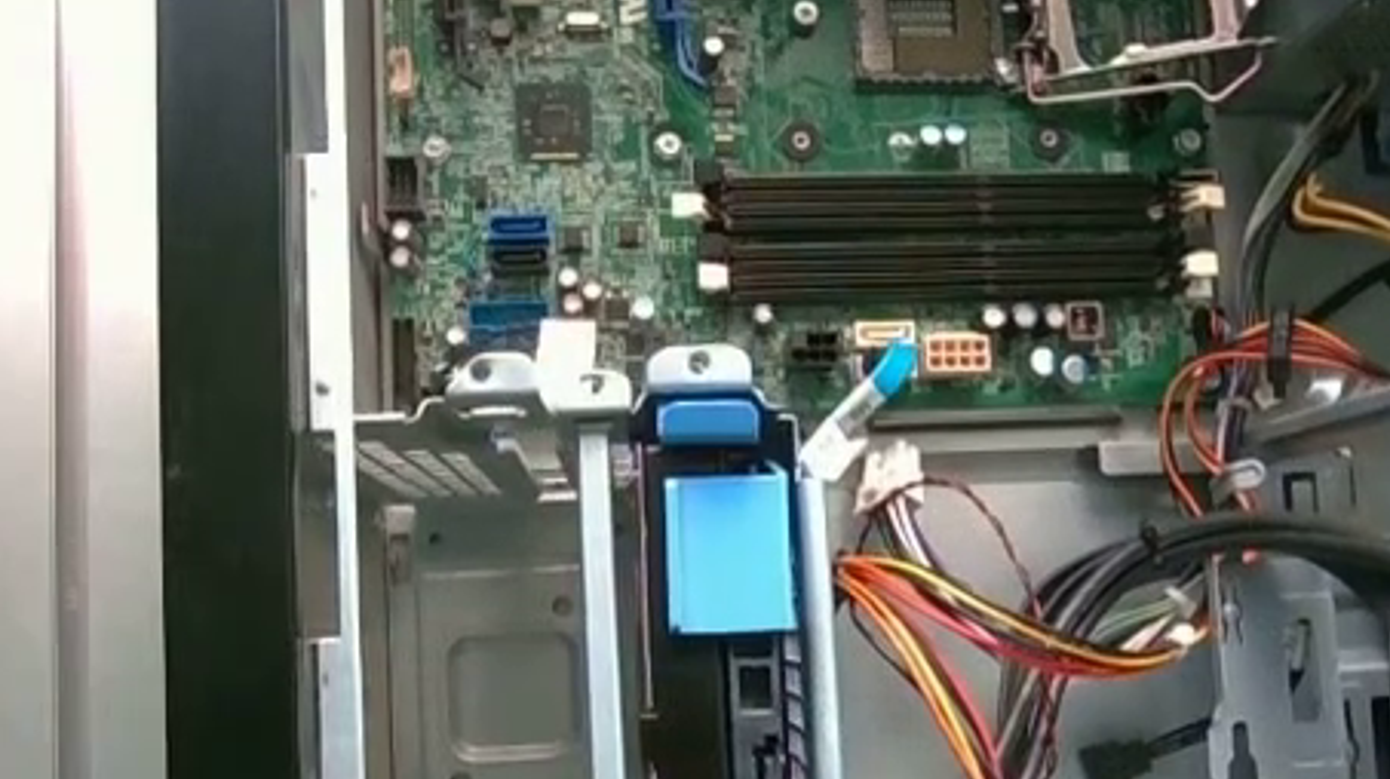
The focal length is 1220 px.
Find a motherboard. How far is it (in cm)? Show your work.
Pixel: (722, 90)
Opposite edges: (385, 85), (1207, 85)
Size in pixels = 1207 - 385 = 822 px
Actual size ~ 23.8 cm
Distance from the camera = focal length * actual size / size in pixels = 1220 * 23.8 / 822 = 35.3 cm
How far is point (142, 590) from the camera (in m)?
0.349
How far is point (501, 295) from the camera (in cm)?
34.7
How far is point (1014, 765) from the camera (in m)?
0.299
